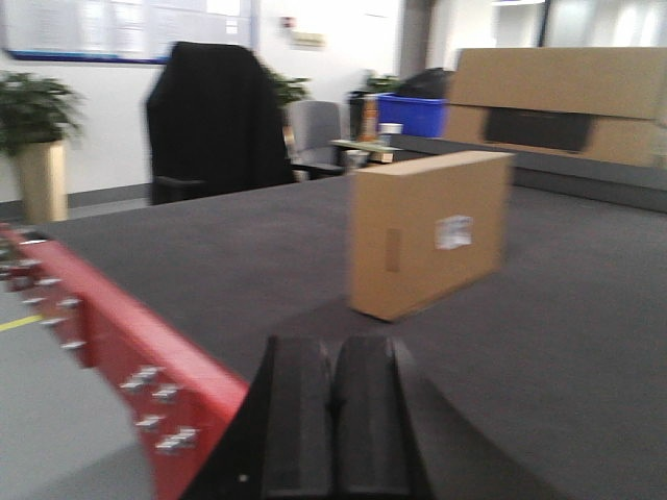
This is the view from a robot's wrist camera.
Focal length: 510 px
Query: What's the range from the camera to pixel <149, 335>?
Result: 0.459 m, roughly.
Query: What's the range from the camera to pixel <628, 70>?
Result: 1.024 m, roughly.
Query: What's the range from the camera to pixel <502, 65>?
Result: 1.205 m, roughly.
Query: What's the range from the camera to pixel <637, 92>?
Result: 1.027 m, roughly.
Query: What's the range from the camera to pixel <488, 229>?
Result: 0.643 m, roughly.
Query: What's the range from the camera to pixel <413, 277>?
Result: 0.531 m, roughly.
